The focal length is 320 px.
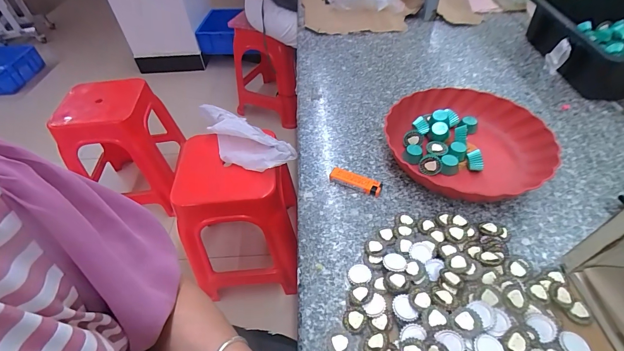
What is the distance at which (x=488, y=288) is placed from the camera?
334 mm

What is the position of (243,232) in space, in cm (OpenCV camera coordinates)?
(-27.0, 22.5, 124.9)

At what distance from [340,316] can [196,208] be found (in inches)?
22.51

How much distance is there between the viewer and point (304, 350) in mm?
341

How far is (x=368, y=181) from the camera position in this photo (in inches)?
18.98

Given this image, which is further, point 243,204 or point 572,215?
point 243,204

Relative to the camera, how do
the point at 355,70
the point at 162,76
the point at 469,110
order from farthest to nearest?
the point at 162,76
the point at 355,70
the point at 469,110

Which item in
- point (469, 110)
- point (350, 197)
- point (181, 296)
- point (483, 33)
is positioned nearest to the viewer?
point (181, 296)

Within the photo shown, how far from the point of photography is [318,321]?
36.0 centimetres

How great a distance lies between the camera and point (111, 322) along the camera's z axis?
237 millimetres

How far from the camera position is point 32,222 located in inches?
7.21

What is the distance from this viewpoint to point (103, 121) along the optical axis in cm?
112.4

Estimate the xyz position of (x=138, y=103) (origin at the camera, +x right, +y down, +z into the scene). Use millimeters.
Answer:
(-634, -261, 1160)

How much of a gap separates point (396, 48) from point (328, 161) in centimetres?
41.4

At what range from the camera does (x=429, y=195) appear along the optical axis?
1.548 feet

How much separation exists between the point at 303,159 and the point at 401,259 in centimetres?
23.5

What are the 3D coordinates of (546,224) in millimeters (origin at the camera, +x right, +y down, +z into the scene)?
(317, 66, 431)

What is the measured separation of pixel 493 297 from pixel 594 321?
0.382ft

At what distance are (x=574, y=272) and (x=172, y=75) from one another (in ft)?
7.853

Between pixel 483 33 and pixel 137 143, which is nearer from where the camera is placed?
pixel 483 33

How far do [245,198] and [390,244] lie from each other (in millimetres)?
491

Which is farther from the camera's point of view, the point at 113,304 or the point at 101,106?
the point at 101,106

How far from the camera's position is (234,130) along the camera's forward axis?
0.934 meters
